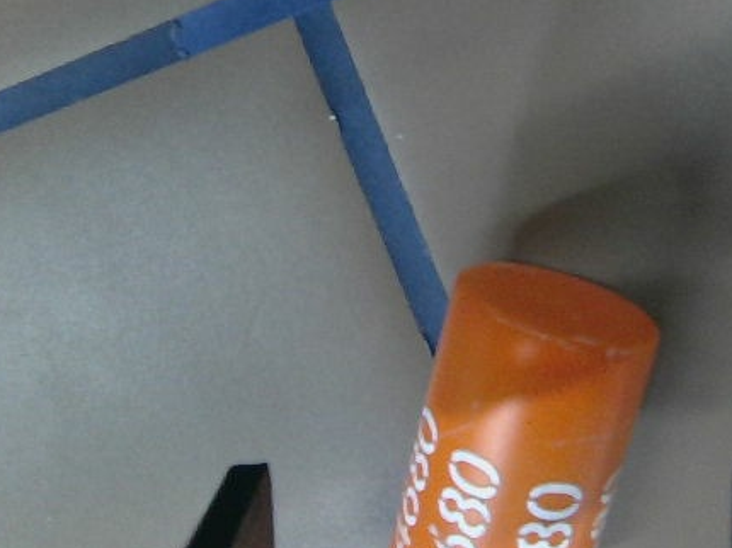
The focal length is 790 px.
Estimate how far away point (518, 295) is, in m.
0.169
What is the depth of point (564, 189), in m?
0.194
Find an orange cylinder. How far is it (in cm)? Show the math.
Location: (547, 356)
Opposite edges: (419, 422), (616, 471)
Size in pixels = √((616 − 419)² + (471 − 422)²) = 203 px
Actual size ≈ 4.4 cm
Depth = focal length × actual size ÷ size in pixels = 790 × 4.4 ÷ 203 = 17.1 cm
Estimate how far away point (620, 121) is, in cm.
18.9
